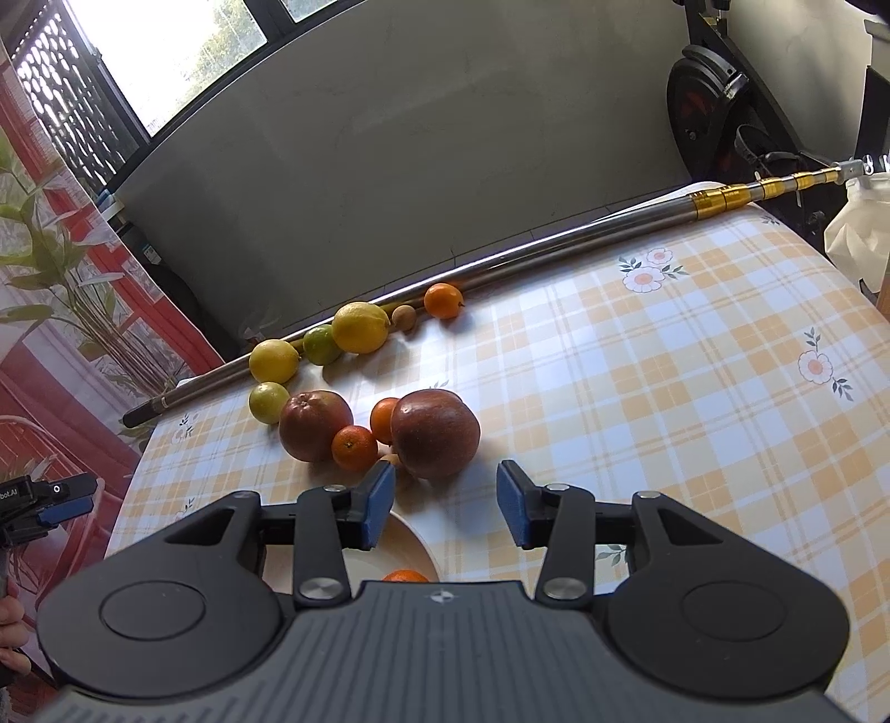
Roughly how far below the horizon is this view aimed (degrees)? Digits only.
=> 39
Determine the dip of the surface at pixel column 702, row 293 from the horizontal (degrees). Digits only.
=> 0
